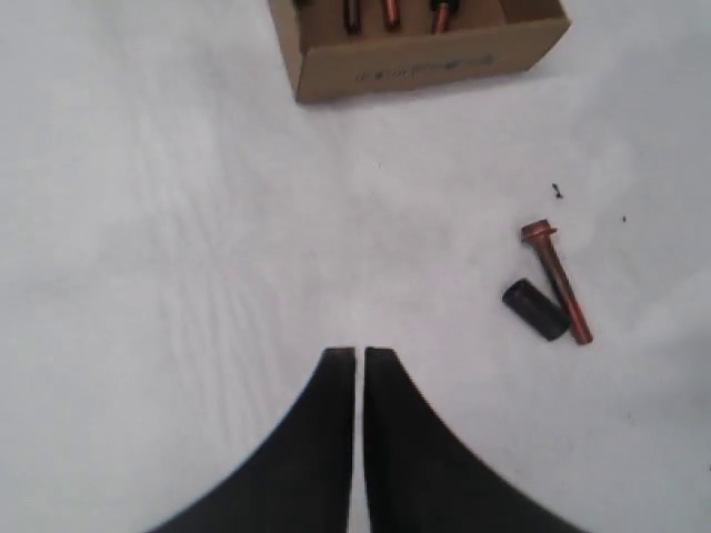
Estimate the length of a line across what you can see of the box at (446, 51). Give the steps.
Physical size ≈ 14.9 cm
Opposite edges: (282, 51), (547, 51)
Size in pixels = 547 − 282 = 265 px
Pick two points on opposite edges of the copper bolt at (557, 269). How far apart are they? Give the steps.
Physical size ≈ 7.1 cm
Opposite edges: (533, 223), (593, 335)
Size in pixels = √((593 − 533)² + (335 − 223)²) = 127 px
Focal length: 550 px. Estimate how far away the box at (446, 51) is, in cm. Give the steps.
Distance = focal length × physical size / size in pixels = 550 × 14.9 / 265 = 30.9 cm
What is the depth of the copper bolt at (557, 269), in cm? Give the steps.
Distance = focal length × physical size / size in pixels = 550 × 7.1 / 127 = 30.7 cm
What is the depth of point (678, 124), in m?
0.364
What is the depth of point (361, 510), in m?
0.266
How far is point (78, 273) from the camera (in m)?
0.265
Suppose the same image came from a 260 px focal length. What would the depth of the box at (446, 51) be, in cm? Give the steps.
Distance = focal length × physical size / size in pixels = 260 × 14.9 / 265 = 14.6 cm
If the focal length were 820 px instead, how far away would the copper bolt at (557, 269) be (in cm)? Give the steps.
Distance = focal length × physical size / size in pixels = 820 × 7.1 / 127 = 45.8 cm
